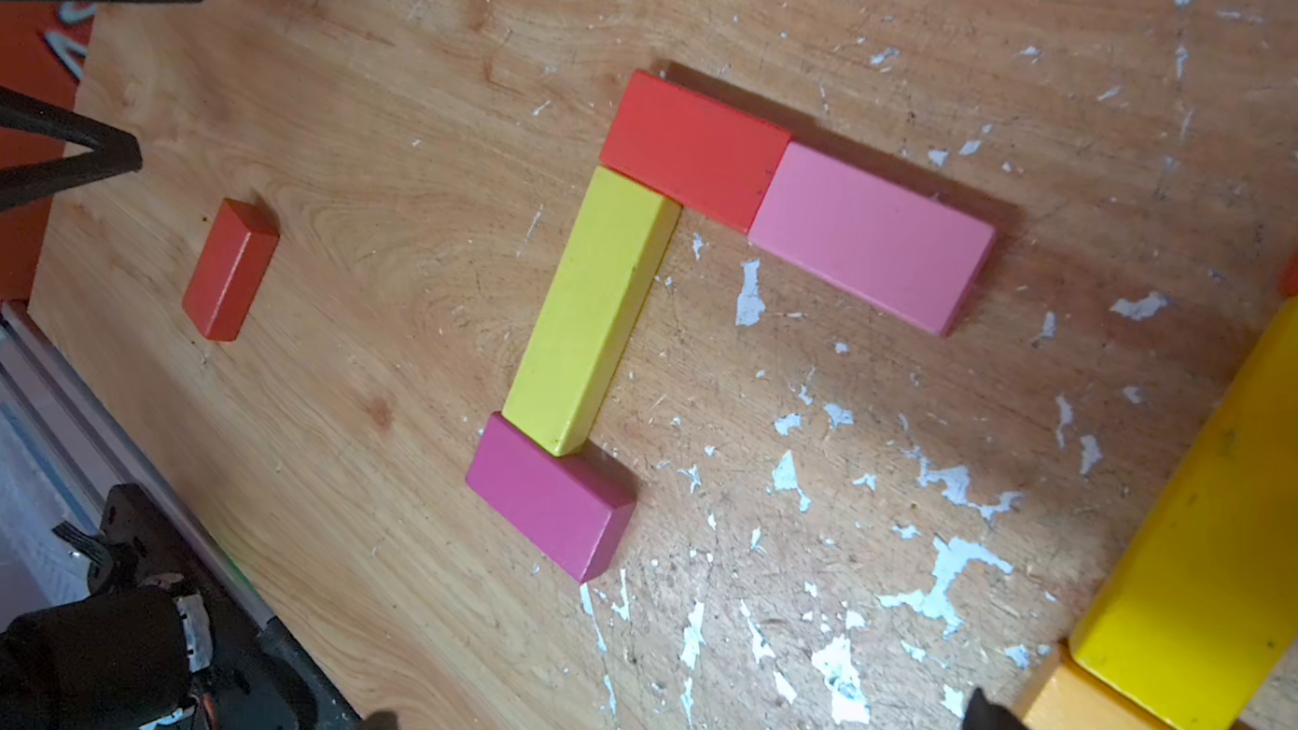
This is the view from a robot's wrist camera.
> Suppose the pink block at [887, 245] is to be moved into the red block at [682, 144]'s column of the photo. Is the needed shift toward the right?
no
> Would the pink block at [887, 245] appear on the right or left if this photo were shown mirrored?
left
